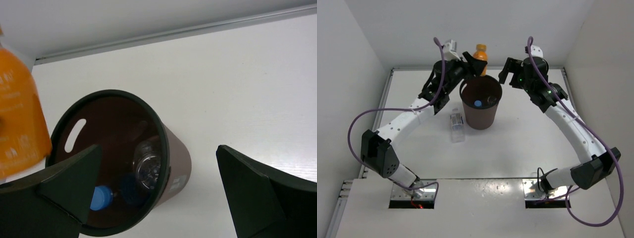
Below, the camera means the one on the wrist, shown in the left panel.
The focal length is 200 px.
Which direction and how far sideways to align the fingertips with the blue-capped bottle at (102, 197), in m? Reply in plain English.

The left/right displacement of the blue-capped bottle at (102, 197) relative to the tool tip is 0.080 m to the left.

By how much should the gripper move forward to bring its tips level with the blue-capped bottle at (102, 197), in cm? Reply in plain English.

Along the tool axis, the blue-capped bottle at (102, 197) sits beyond the tool tip by 1.7 cm.

